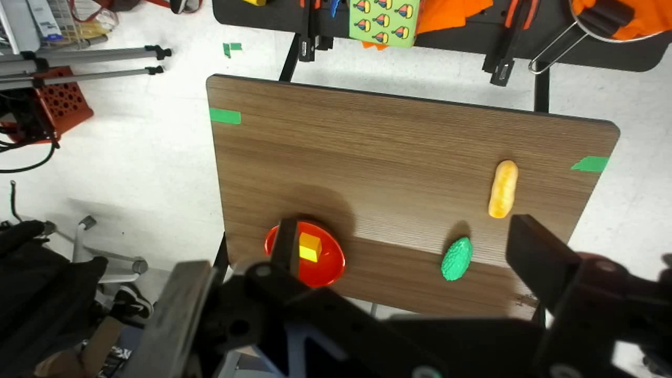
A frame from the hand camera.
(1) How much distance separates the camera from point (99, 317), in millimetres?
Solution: Roughly 2089 mm.
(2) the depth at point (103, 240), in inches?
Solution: Roughly 83.6 in.
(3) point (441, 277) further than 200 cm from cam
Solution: No.
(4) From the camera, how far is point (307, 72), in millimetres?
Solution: Roughly 1290 mm.
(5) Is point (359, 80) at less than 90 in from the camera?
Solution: Yes.
